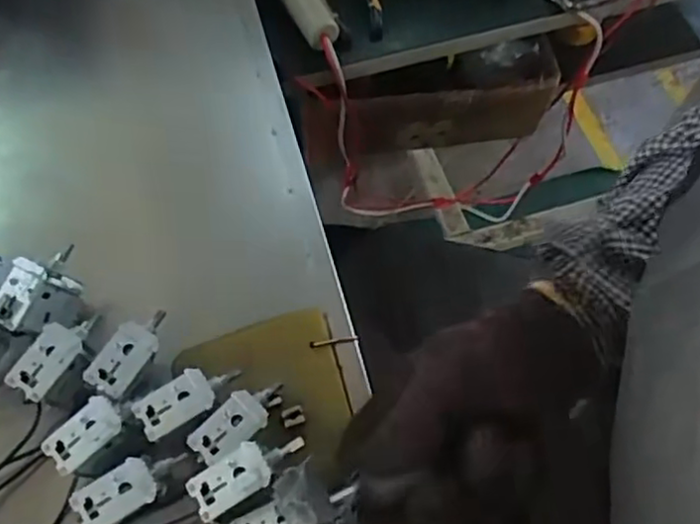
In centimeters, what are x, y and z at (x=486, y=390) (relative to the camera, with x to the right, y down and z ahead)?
(6.9, 6.5, 33.6)

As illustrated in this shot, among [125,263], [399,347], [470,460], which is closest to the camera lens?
[470,460]

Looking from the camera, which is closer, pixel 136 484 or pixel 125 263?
pixel 136 484

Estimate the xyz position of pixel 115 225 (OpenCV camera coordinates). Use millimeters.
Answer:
(-230, -35, 651)

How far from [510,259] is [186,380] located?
1.143 ft

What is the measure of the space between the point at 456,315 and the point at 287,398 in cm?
23.7

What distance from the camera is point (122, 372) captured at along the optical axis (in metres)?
0.354

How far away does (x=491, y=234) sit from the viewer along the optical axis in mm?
1214

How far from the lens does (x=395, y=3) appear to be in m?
0.614

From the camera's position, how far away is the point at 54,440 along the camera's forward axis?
337 millimetres

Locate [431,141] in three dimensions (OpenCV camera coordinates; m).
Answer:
(0.093, -0.137, 0.758)

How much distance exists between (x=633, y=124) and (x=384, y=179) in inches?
25.45

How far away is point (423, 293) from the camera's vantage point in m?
0.600

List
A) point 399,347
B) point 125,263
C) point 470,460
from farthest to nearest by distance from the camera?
point 125,263, point 399,347, point 470,460

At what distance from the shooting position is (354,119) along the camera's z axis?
26.97 inches

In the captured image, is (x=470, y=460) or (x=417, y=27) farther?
(x=417, y=27)

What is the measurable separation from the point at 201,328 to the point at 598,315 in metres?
0.483

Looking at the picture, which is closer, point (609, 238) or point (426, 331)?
point (609, 238)

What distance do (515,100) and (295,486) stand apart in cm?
53.5

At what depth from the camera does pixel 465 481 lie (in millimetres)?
321

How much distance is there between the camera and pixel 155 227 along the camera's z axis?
0.670 m

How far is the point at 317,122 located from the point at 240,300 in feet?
0.700

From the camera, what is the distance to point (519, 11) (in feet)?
2.032
